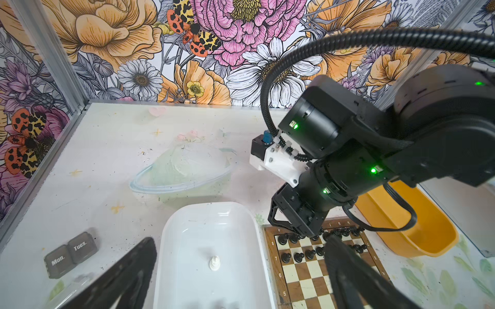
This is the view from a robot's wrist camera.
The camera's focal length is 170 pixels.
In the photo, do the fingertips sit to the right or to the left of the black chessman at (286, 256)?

Left.

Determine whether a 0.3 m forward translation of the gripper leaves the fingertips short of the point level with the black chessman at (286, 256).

No.

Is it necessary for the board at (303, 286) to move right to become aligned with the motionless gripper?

No.

